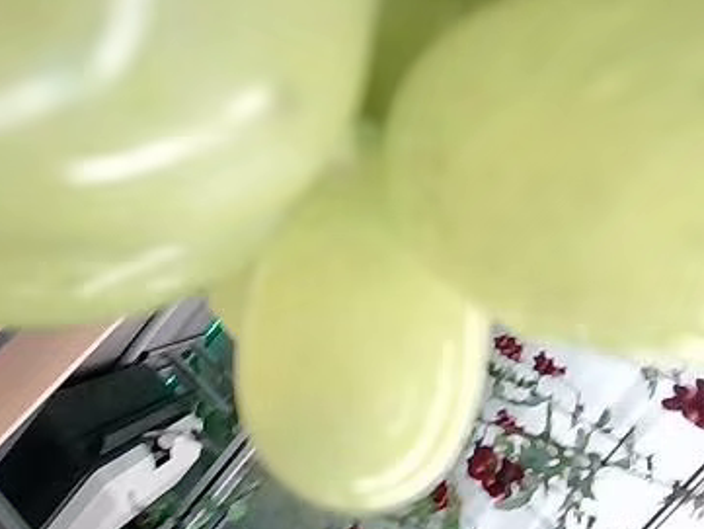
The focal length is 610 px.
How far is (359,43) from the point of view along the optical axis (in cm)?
6.1

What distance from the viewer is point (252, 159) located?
5.9 cm

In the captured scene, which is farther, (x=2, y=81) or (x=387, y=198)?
(x=387, y=198)

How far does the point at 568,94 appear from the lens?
55 millimetres

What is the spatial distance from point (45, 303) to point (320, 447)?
0.117 ft

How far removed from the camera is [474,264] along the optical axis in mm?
63

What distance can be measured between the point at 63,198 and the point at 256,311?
0.096 feet

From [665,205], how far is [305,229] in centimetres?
3.8

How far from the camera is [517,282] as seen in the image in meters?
0.061

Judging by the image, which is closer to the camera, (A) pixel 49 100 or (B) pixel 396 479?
(A) pixel 49 100

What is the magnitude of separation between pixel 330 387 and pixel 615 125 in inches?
1.64

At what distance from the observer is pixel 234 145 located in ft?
0.188

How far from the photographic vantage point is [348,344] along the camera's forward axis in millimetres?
72

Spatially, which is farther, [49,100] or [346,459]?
[346,459]

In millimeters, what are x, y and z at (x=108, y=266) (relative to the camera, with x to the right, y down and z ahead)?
(-25, 0, 63)

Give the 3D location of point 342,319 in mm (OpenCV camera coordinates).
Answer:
(-1, 6, 71)

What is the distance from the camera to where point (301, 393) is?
0.075m

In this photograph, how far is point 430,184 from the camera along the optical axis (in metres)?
0.064

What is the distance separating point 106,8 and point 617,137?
0.143ft

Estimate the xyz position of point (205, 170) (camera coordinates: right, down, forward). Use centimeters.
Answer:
(-1.4, -0.9, 5.7)
